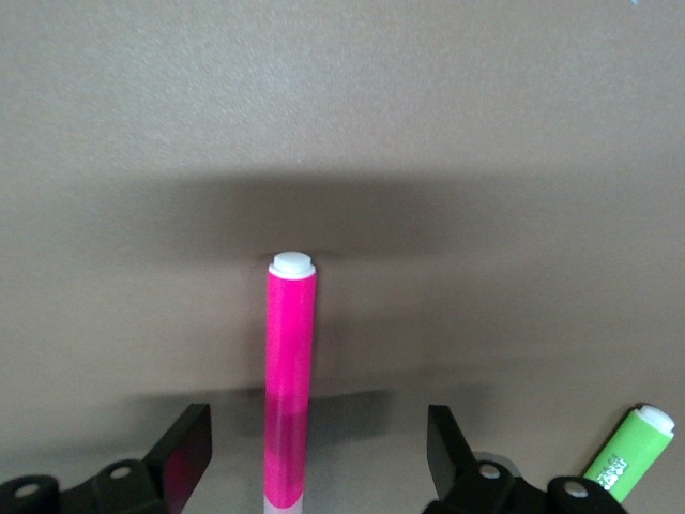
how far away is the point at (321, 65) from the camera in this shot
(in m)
Around 0.124 m
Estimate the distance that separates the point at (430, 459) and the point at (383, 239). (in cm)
Around 7.9 cm
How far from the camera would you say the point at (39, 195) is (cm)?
Around 12.6 cm
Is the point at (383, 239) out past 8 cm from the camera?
Yes
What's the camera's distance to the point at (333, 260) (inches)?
Around 5.6 in
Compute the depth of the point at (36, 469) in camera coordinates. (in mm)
Around 153 mm
